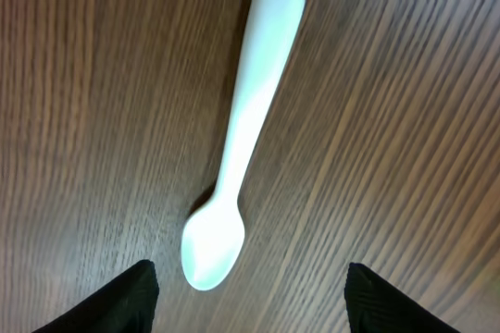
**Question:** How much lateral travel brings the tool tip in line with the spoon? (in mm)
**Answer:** 20 millimeters to the left.

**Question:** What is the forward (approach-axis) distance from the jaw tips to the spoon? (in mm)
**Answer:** 58 millimeters.

